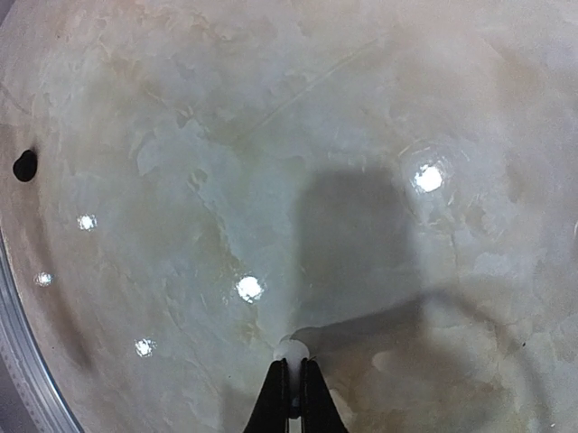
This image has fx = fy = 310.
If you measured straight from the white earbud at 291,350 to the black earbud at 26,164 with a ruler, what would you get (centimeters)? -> About 21.3cm apart.
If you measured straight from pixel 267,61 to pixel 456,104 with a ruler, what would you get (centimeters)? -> About 7.0cm apart.
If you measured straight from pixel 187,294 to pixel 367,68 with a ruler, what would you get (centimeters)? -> About 11.2cm apart.
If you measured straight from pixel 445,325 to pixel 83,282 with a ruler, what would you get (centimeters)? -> About 18.0cm apart.
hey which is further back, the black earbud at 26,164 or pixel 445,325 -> The black earbud at 26,164 is further.
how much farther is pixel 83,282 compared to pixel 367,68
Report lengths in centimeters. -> It's 5.1cm farther away.
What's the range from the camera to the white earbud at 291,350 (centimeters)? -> Maybe 10.0cm.
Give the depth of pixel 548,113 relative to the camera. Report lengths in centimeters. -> 7.6cm or so.
